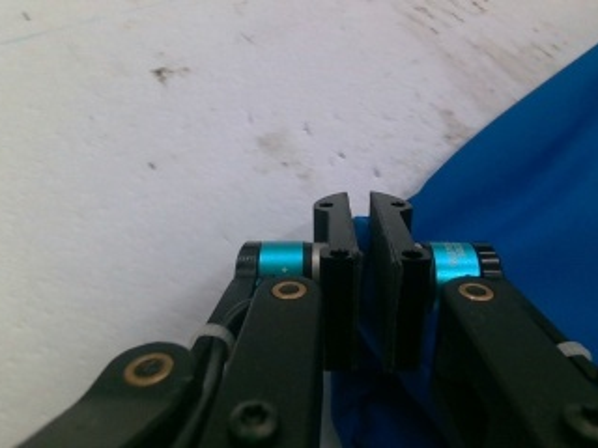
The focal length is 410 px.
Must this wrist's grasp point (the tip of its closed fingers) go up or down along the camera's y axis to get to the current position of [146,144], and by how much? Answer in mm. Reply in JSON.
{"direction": "up", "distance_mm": 32}

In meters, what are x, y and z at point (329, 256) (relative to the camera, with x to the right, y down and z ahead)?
(0.006, 0.007, 0.082)

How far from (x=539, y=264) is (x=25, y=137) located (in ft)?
0.53

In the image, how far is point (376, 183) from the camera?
0.14 meters

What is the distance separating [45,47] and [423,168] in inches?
5.74

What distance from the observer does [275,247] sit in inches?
3.52

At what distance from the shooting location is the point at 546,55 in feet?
0.69

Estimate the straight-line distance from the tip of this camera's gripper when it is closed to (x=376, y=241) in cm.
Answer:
1.7

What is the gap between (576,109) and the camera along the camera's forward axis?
0.572 feet

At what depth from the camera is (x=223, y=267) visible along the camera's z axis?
0.12m

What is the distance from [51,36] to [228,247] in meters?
0.11

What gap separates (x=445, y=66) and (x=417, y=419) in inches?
6.30

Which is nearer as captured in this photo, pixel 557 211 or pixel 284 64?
pixel 557 211

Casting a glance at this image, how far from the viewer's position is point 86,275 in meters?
0.11

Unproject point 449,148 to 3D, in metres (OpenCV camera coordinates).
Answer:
(0.059, -0.030, 0.156)

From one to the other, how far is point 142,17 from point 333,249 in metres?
0.14

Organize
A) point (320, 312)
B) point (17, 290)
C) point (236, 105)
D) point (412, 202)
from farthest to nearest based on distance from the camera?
point (236, 105) → point (412, 202) → point (17, 290) → point (320, 312)

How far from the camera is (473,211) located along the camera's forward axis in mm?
129

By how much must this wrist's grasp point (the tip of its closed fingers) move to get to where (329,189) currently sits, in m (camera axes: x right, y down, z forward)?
(-0.007, -0.018, 0.024)

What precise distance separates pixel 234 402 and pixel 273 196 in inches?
3.37

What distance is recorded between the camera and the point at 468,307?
6.8 cm

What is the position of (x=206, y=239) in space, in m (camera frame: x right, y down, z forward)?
(-0.027, 0.005, 0.119)

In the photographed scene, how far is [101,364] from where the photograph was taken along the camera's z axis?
97 mm

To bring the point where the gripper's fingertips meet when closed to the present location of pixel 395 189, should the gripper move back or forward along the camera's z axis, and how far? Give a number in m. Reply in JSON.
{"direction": "forward", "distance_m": 0.025}

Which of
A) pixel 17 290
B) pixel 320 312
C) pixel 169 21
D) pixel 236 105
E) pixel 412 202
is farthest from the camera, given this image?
pixel 169 21

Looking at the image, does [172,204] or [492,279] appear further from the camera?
[172,204]

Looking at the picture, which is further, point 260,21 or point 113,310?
point 260,21
